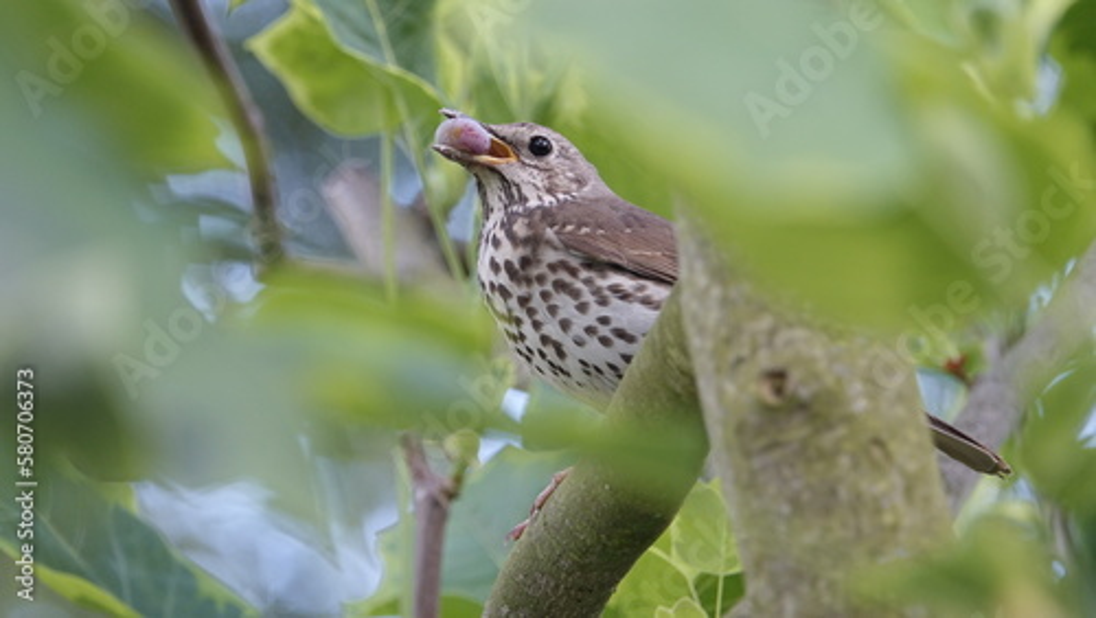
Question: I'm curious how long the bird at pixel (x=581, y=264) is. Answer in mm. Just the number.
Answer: 205

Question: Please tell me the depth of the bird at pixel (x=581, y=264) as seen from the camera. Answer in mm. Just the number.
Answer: 730

